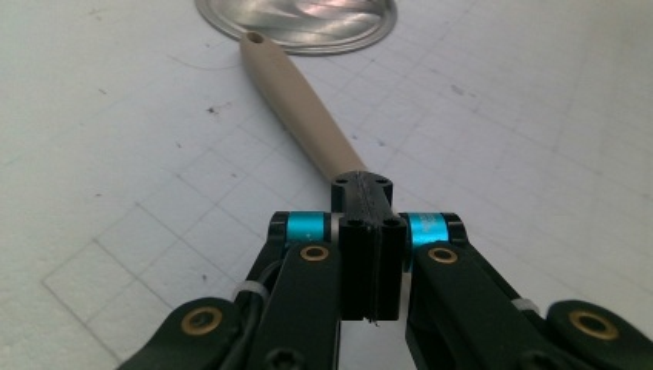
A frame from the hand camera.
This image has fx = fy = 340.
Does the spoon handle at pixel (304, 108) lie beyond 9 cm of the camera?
yes

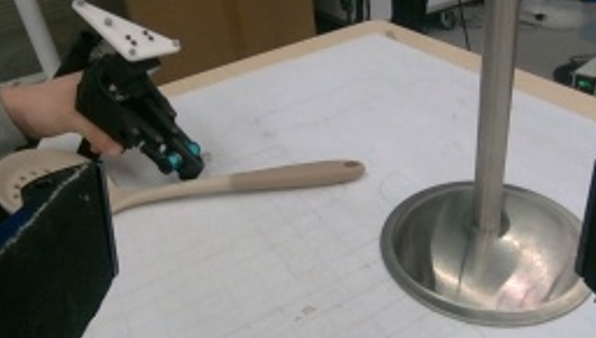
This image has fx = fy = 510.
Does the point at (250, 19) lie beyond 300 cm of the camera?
no

